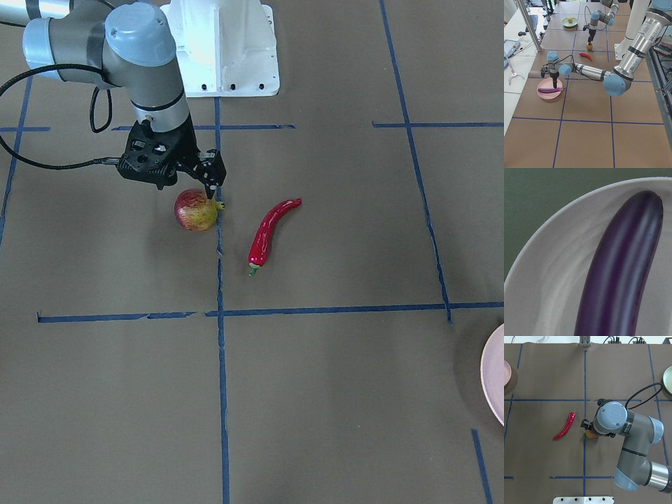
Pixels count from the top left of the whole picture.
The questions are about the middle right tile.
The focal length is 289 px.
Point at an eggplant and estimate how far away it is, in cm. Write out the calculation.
Location: (615, 332)
Opposite edges: (578, 312), (636, 323)
Size in the image = √((636 - 578)² + (323 - 312)²) = 59 px
Actual size ≈ 3.9 cm
Distance = focal length × actual size / size in the image = 289 × 3.9 / 59 = 19.1 cm
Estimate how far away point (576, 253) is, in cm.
22.8
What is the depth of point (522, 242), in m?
0.243
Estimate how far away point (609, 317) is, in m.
0.187
